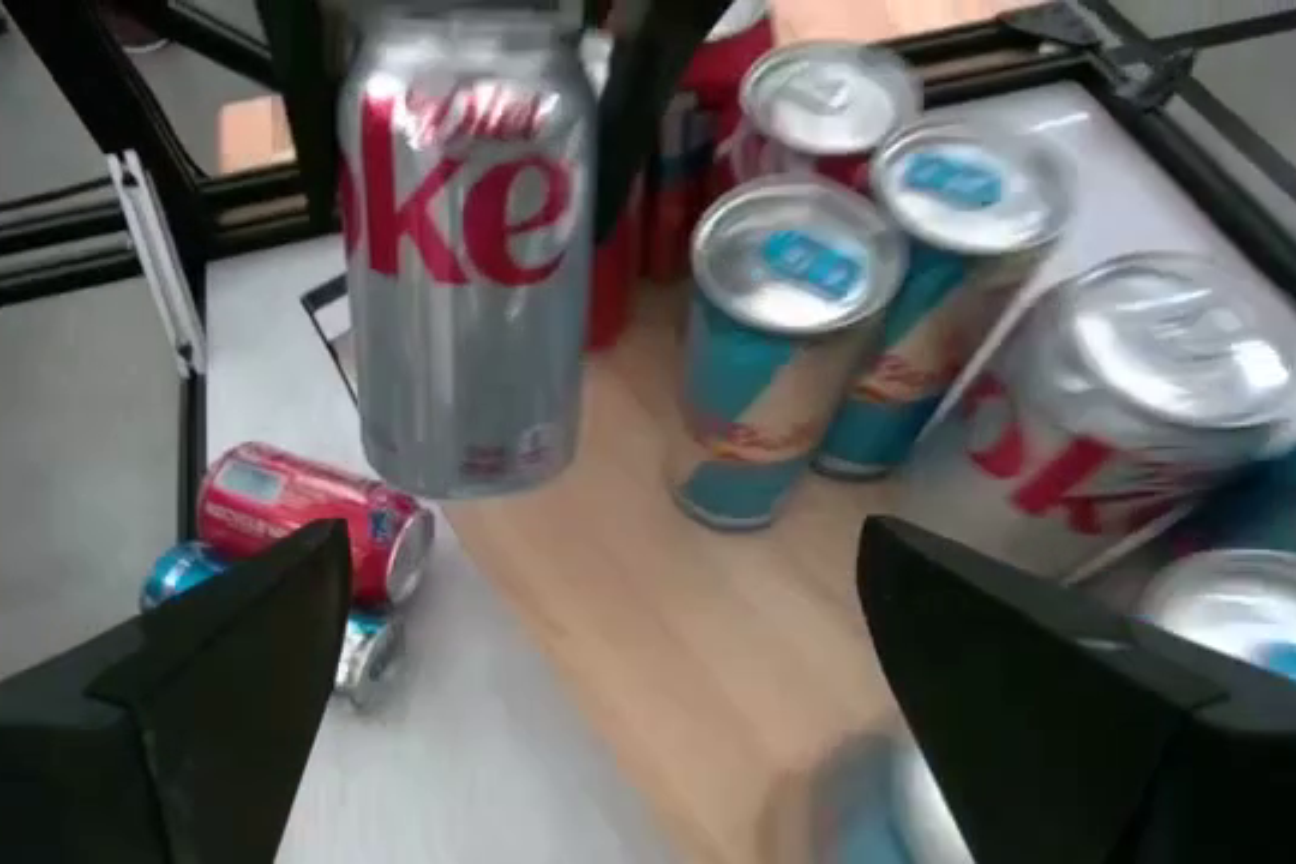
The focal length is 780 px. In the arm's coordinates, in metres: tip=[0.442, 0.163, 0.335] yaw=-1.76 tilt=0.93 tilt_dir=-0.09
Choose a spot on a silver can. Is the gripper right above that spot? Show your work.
Silver can: at (1124, 399)
Going straight down, the gripper lands at: (641, 772)
Gap right in the image ≈ 0.122 m
Gap up in the image ≈ 0.063 m
Image right, in the arm's axes = (cos(yaw), sin(yaw)) = (cos(-1.76), sin(-1.76)) = (-0.188, -0.982)
Image up, in the arm's axes = (-sin(yaw), cos(yaw)) = (0.982, -0.188)
Move = gap right * image right + gap up * image up = 0.122 * (-0.188, -0.982) + 0.063 * (0.982, -0.188) = (0.039, -0.132) m
New position = tip + move = (0.442, 0.163) + (0.039, -0.132) = (0.481, 0.031) m
Length of the move = sqrt(0.039^2 + (-0.132)^2) = 0.138 m
Lined up (within 0.02 m)? 0.138 >= 0.02, so no
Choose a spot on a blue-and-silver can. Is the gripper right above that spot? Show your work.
Blue-and-silver can: at (968, 183)
Going straight down, the gripper lands at: (641, 772)
Gap right in the image ≈ 0.099 m
Gap up in the image ≈ 0.126 m
Image right, in the arm's axes = (cos(yaw), sin(yaw)) = (cos(-1.76), sin(-1.76)) = (-0.188, -0.982)
Image up, in the arm's axes = (-sin(yaw), cos(yaw)) = (0.982, -0.188)
Move = gap right * image right + gap up * image up = 0.099 * (-0.188, -0.982) + 0.126 * (0.982, -0.188) = (0.105, -0.121) m
New position = tip + move = (0.442, 0.163) + (0.105, -0.121) = (0.547, 0.042) m
Length of the move = sqrt(0.105^2 + (-0.121)^2) = 0.160 m
Lined up (within 0.02 m)? 0.160 >= 0.02, so no
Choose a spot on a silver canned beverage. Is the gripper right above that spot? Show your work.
Silver canned beverage: at (469, 128)
Going straight down, the gripper lands at: (641, 772)
Gap right in the image ≈ -0.025 m
Gap up in the image ≈ 0.099 m
Image right, in the arm's axes = (cos(yaw), sin(yaw)) = (cos(-1.76), sin(-1.76)) = (-0.188, -0.982)
Image up, in the arm's axes = (-sin(yaw), cos(yaw)) = (0.982, -0.188)
Move = gap right * image right + gap up * image up = -0.025 * (-0.188, -0.982) + 0.099 * (0.982, -0.188) = (0.102, 0.006) m
New position = tip + move = (0.442, 0.163) + (0.102, 0.006) = (0.544, 0.169) m
Length of the move = sqrt(0.102^2 + 0.006^2) = 0.102 m
Lined up (within 0.02 m)? 0.102 >= 0.02, so no
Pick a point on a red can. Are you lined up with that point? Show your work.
Red can: at (270, 490)
Going straight down, the gripper lands at: (641, 772)
Gap right in the image ≈ -0.189 m
Gap up in the image ≈ 0.153 m
Image right, in the arm's axes = (cos(yaw), sin(yaw)) = (cos(-1.76), sin(-1.76)) = (-0.188, -0.982)
Image up, in the arm's axes = (-sin(yaw), cos(yaw)) = (0.982, -0.188)
Move = gap right * image right + gap up * image up = -0.189 * (-0.188, -0.982) + 0.153 * (0.982, -0.188) = (0.186, 0.157) m
New position = tip + move = (0.442, 0.163) + (0.186, 0.157) = (0.628, 0.320) m
Length of the move = sqrt(0.186^2 + 0.157^2) = 0.243 m
Lined up (within 0.02 m)? 0.243 >= 0.02, so no
